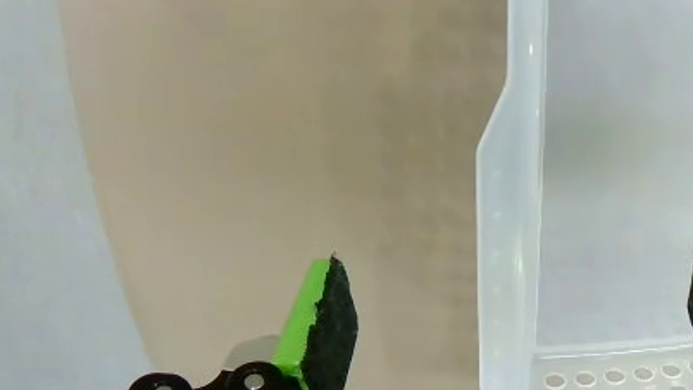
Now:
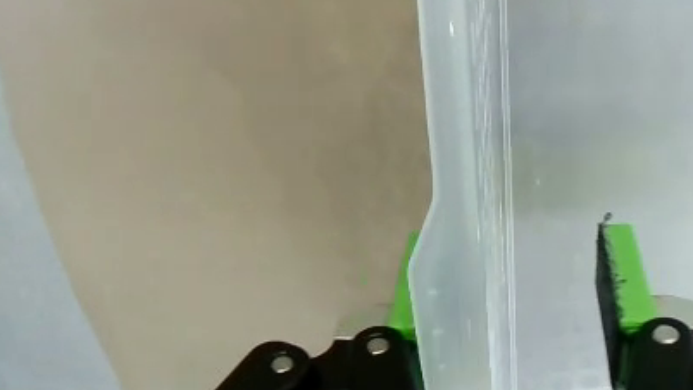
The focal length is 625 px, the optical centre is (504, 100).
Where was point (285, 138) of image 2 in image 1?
[337, 80]
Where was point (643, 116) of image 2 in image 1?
[665, 71]
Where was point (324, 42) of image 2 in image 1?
out of view
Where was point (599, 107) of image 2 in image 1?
[626, 61]
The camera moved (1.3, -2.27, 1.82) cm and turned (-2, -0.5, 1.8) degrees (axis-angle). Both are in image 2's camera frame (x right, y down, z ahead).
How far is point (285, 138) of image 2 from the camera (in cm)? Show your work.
Same point in image 1: (337, 80)
Lens distortion: too large to triangulate
Depth by eye ≈ 17.7 cm
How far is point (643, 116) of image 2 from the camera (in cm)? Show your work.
Same point in image 1: (665, 71)
Lens distortion: small
Corrected for the turn = (665, 71) rotated by (2, 0.5, -1.8) degrees = (670, 44)
Disparity in y = 44 - 116 = -72 px
Pixels from centre = 44 - 100 = -56 px
Depth = (focal length × move down - pixels from centre × move ahead) / disparity = (625 × (-2.27) - (-56) × 1.82) / (-72) = (-1418.75 - (-101.92)) / (-72) = -1316.83 / (-72) = 18.3 cm
